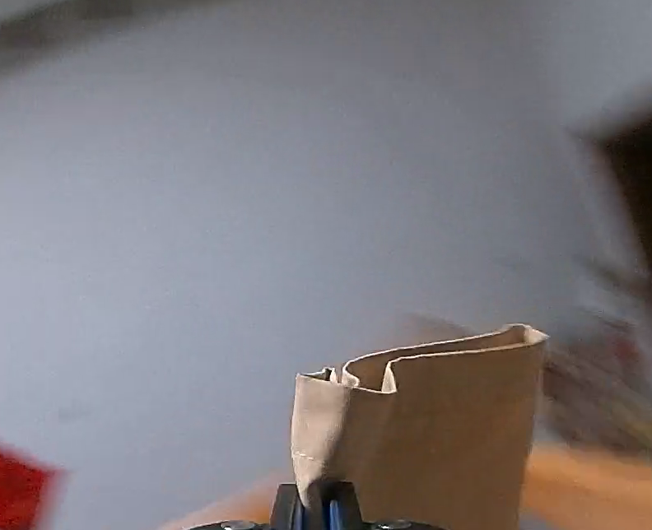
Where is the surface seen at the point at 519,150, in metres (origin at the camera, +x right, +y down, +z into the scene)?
(0.876, -0.541, 2.701)

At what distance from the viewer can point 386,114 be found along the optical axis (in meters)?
2.548

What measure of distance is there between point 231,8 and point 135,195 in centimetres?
90.8

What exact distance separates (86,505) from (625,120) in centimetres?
276.3

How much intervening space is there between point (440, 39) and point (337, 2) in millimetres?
497

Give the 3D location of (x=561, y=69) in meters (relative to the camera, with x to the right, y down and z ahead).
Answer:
(1.128, -0.973, 2.734)

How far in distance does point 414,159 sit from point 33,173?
1535 millimetres

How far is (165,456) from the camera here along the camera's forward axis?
216.0 cm

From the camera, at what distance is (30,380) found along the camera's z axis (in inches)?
81.38

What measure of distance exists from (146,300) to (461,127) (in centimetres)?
151.5

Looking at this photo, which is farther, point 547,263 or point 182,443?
point 547,263

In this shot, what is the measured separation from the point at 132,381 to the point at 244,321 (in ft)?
1.556

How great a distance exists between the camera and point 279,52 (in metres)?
2.468

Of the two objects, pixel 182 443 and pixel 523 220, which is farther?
pixel 523 220

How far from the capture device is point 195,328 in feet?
7.372

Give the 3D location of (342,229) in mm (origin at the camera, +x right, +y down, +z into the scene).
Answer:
(66, -142, 2439)

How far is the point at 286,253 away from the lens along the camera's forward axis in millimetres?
2369

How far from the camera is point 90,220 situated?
7.210 ft

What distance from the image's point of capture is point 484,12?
9.034 ft

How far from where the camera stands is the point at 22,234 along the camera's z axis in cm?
212.6

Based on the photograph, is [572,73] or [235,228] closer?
[235,228]
